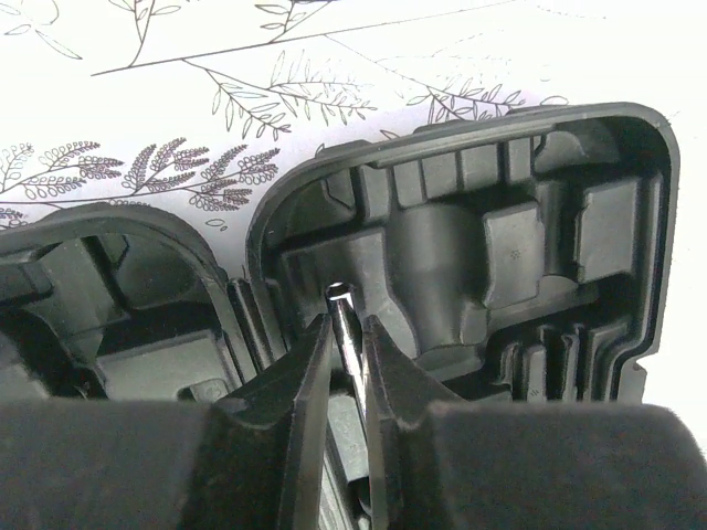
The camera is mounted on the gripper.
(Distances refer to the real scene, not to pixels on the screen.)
Measure how far the spot at pixel [405, 67] and the spot at pixel [601, 241] are from each other. -> 92mm
Give me the direct distance from the spot at pixel [243, 382] to the spot at pixel [382, 424]. -> 96mm
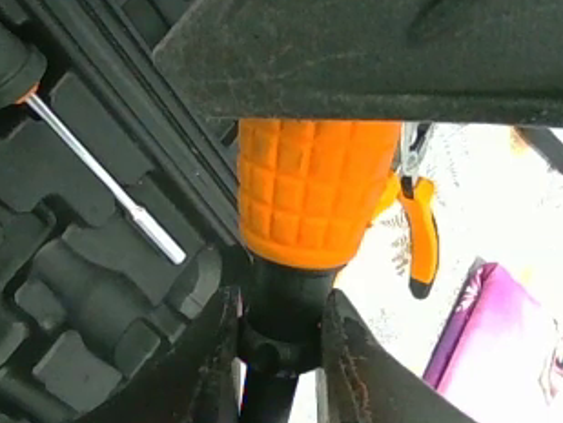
Measure how far the spot at pixel [128, 287] and the spot at pixel [407, 396] are from each other. -> 228mm
Give me the direct distance from the spot at pixel [99, 51] to the spot at pixel [276, 165]. -> 158mm
